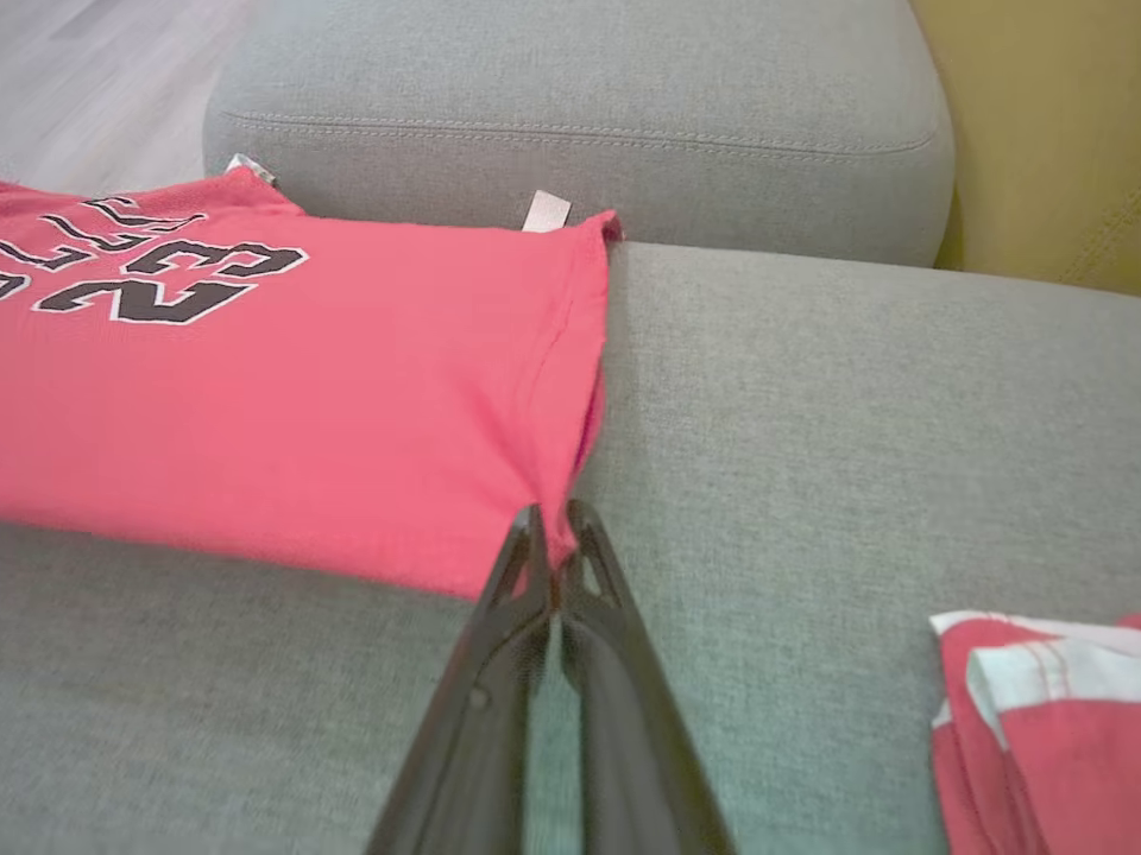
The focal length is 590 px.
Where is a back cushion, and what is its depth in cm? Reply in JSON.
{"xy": [572, 107], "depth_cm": 37.0}
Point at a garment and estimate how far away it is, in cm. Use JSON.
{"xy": [180, 367], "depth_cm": 18.6}
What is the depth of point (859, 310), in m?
0.239
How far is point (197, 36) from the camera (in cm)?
117.5
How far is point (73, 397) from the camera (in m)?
0.180
